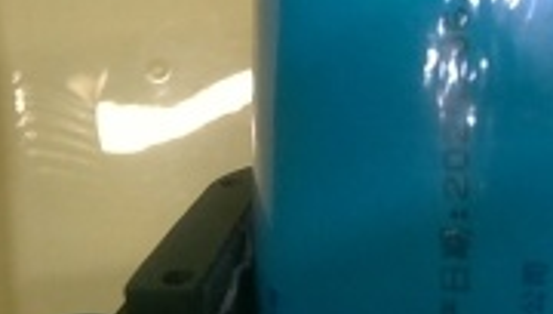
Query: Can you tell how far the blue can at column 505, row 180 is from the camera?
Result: 59 mm.
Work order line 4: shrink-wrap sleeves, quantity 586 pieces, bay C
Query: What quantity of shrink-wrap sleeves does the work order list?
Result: 586 pieces
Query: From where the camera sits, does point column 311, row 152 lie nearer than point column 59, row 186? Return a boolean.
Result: true
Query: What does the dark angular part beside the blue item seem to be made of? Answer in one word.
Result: Plastic
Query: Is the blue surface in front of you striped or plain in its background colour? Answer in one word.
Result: Plain
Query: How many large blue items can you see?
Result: Just one
